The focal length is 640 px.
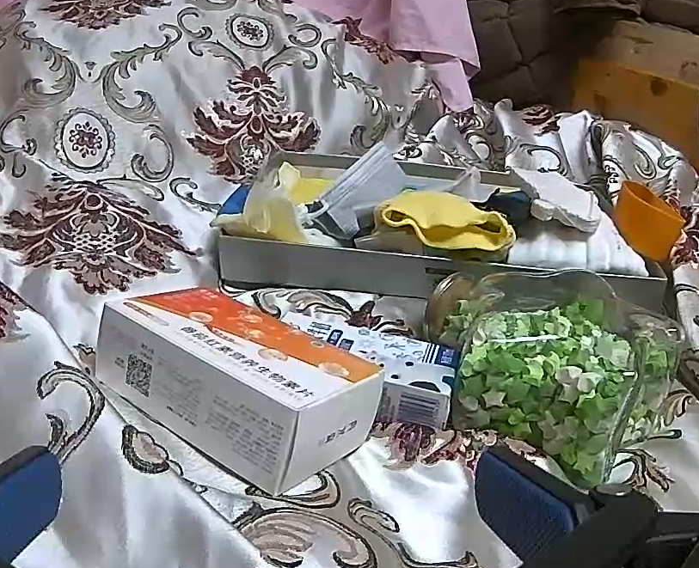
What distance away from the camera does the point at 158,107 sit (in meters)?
0.668

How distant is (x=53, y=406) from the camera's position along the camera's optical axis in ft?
0.748

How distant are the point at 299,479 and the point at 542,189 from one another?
0.335 m

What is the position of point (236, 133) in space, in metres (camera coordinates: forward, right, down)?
(0.711, -0.127, -0.172)

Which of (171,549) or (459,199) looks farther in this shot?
(459,199)

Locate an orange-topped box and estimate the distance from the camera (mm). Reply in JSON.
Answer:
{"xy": [236, 385], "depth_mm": 268}

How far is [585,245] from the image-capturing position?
1.588 feet

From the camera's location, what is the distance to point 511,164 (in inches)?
29.73

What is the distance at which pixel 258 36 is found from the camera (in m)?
0.782

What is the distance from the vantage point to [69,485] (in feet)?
0.683

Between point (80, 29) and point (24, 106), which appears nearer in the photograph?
point (24, 106)

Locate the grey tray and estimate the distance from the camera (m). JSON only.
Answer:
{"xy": [433, 269], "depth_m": 0.462}

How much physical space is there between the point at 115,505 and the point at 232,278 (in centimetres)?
29.1

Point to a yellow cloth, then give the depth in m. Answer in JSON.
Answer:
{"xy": [442, 226], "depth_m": 0.447}

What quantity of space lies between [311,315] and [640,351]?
204 millimetres

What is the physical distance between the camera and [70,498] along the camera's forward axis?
20.6 cm

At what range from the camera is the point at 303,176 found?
68.9 centimetres

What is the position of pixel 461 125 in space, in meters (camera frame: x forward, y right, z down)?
(0.843, 0.154, -0.212)

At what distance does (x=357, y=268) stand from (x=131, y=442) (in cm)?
27.2

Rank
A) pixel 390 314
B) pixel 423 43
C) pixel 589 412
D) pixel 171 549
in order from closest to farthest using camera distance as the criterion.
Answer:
pixel 171 549 → pixel 589 412 → pixel 390 314 → pixel 423 43
